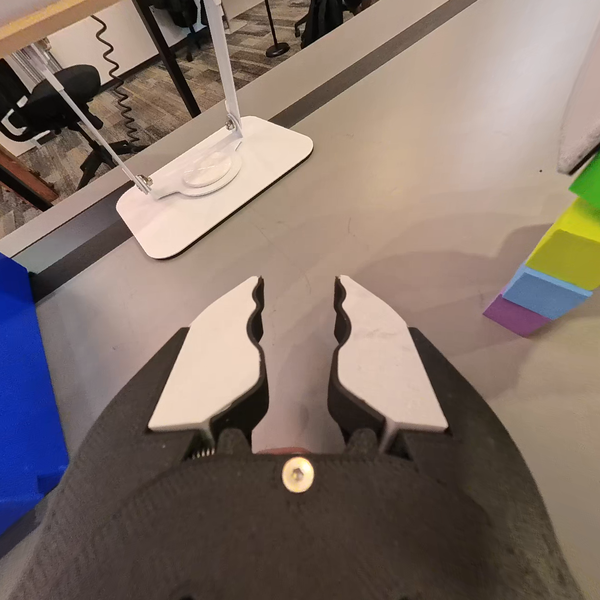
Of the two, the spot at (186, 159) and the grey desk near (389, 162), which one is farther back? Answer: the spot at (186, 159)
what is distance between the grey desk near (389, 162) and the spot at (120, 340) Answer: ~303 millimetres
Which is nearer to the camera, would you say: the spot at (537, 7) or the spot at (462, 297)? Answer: the spot at (462, 297)
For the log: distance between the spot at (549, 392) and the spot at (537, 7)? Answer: ~525 millimetres
